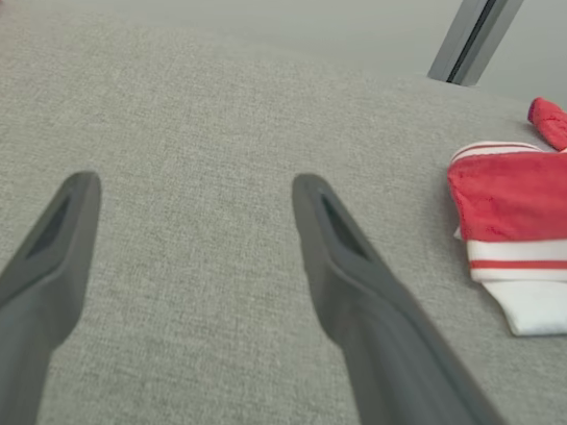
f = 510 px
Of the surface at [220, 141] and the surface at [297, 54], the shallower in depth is the surface at [220, 141].
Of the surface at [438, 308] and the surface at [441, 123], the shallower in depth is the surface at [438, 308].
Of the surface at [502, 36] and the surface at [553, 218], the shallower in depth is the surface at [553, 218].
